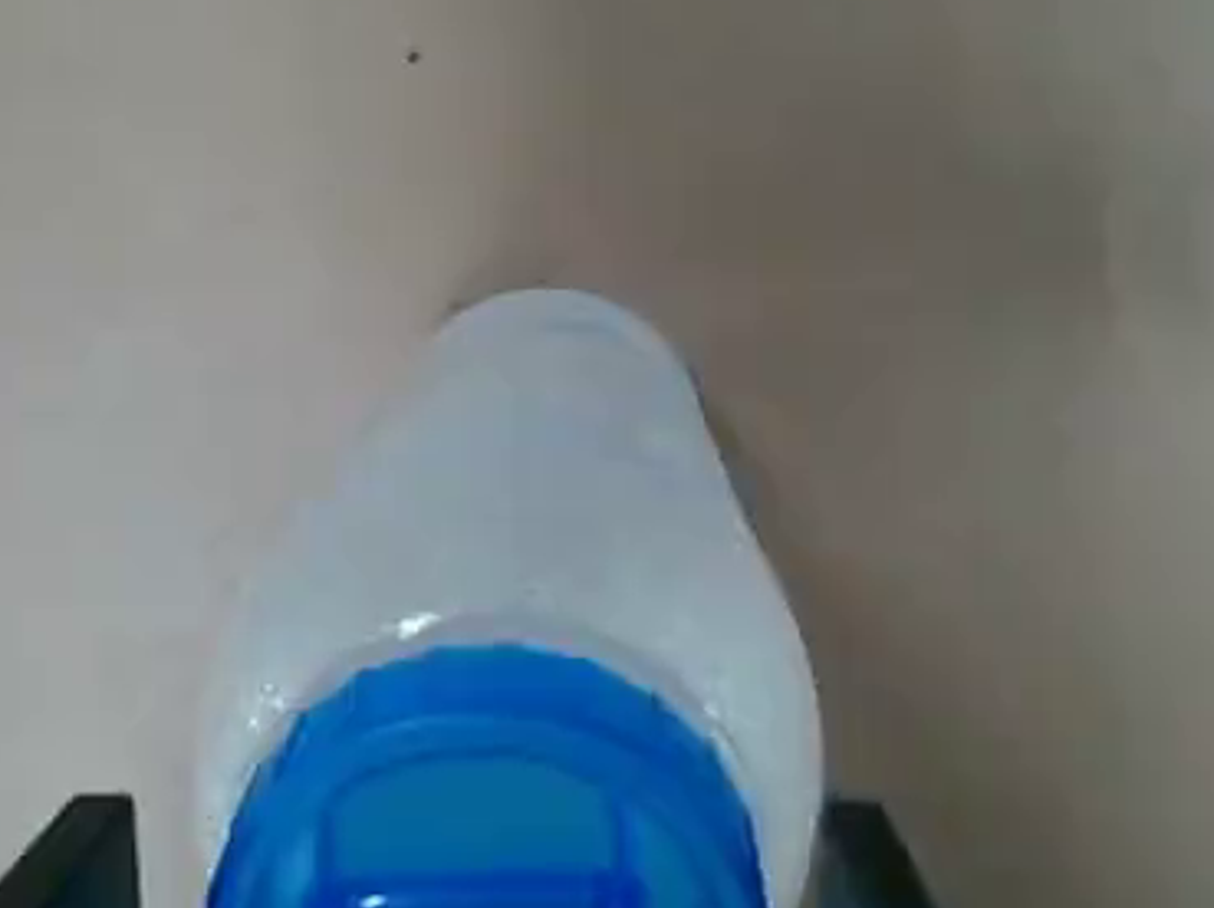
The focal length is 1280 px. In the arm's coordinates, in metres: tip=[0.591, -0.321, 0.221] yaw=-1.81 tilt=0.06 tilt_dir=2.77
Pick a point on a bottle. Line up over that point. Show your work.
Bottle: at (521, 544)
Where the gripper would land: (484, 826)
Gap right in the image ≈ 0.004 m
Gap up in the image ≈ 0.033 m
Image right, in the arm's axes = (cos(yaw), sin(yaw)) = (cos(-1.81), sin(-1.81)) = (-0.237, -0.972)
Image up, in the arm's axes = (-sin(yaw), cos(yaw)) = (0.972, -0.237)
Move = gap right · image right + gap up · image up = 0.004 · (-0.237, -0.972) + 0.033 · (0.972, -0.237) = (0.031, -0.012) m
Target = tip + move = (0.591, -0.321) + (0.031, -0.012) = (0.622, -0.333) m
Length of the move = √(0.031² + (-0.012)²) = 0.033 m
Lined up before the move (within 0.02 m)? 0.033 ≥ 0.02, so no
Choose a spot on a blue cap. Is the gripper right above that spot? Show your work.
Blue cap: at (481, 903)
Where the gripper would land: (484, 826)
Gap right in the image ≈ 0.002 m
Gap up in the image ≈ 0.010 m, ignoring height (the point only appears below the landing spot because of the viewpoint)
Image right, in the arm's axes = (cos(yaw), sin(yaw)) = (cos(-1.81), sin(-1.81)) = (-0.237, -0.972)
Image up, in the arm's axes = (-sin(yaw), cos(yaw)) = (0.972, -0.237)
Move = gap right · image right + gap up · image up = 0.002 · (-0.237, -0.972) + 0.010 · (0.972, -0.237) = (0.009, -0.004) m
Target = tip + move = (0.591, -0.321) + (0.009, -0.004) = (0.600, -0.325) m
Length of the move = √(0.009² + (-0.004)²) = 0.010 m
Lined up (within 0.02 m)? 0.010 < 0.02, so yes
